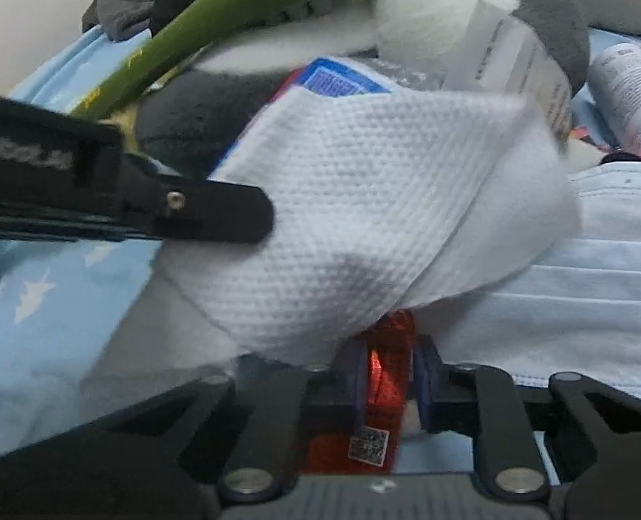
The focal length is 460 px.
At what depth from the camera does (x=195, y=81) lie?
247mm

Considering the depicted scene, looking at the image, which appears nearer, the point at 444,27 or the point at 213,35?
the point at 444,27

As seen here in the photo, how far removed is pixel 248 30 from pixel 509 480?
0.268m

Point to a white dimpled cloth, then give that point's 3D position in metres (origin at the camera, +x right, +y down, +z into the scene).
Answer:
(372,201), at (0.017, -0.019, 0.146)

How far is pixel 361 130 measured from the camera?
154mm

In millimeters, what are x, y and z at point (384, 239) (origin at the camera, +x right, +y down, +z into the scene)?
(19, -6, 139)

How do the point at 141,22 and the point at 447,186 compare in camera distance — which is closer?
the point at 447,186

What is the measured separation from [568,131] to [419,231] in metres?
0.105

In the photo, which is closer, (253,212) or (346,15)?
(253,212)

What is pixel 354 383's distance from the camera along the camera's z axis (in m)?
0.099

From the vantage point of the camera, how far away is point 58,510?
4.8 centimetres

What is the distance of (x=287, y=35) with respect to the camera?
247mm

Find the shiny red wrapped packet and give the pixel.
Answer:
(388, 388)

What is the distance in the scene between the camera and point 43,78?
0.593m

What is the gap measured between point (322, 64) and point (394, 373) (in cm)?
16.1

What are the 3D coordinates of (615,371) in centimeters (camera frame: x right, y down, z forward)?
(9.9, 4.0, 13.3)

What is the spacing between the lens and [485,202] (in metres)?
0.146

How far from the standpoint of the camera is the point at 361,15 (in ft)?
0.813

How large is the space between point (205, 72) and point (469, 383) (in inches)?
8.94

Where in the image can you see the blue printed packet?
(338, 85)
